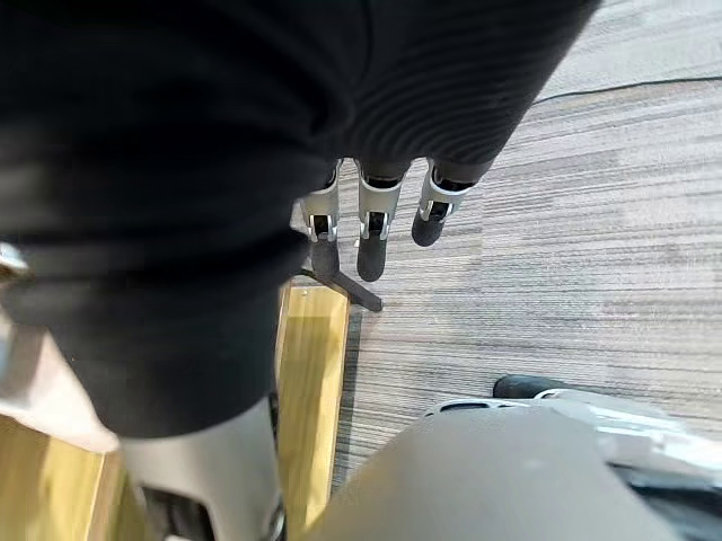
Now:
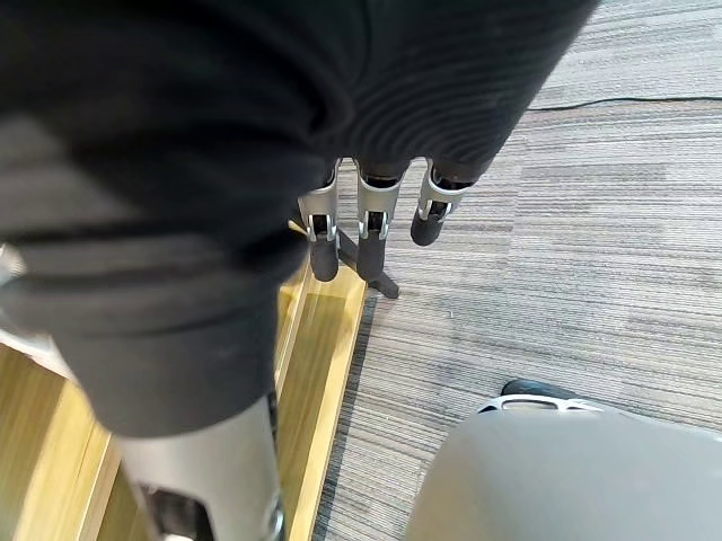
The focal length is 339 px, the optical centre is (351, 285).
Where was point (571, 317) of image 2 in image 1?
[549, 308]
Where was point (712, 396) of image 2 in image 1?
[695, 368]
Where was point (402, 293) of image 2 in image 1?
[385, 305]
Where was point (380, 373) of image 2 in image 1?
[374, 387]
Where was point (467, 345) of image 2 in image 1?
[454, 348]
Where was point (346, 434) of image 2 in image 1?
[347, 452]
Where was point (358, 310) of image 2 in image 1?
[343, 327]
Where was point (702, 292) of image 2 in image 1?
[670, 268]
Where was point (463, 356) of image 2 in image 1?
[451, 360]
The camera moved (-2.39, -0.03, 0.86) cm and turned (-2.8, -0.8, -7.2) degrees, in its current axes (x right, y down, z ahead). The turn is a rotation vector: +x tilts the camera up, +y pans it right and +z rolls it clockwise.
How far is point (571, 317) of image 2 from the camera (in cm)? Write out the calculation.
In image 1: (549, 308)
Lens distortion: small
Without the rotation = (549, 308) rotated by (2.8, 0.8, 7.2) degrees = (551, 317)
Parallax in x = 551 - 571 = -20 px
Pixels from centre = 551 - 351 = 200 px
Depth = (focal length · move right - pixels from centre · move ahead) / parallax = (339 · (-2.39) - 200 · 0.86) / (-20) = (-810.21 - 172) / (-20) = -982.21 / (-20) = 49.1 cm
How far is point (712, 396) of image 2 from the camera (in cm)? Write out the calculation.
In image 1: (695, 368)
Lens distortion: too large to triangulate
Depth ≈ 41.1 cm
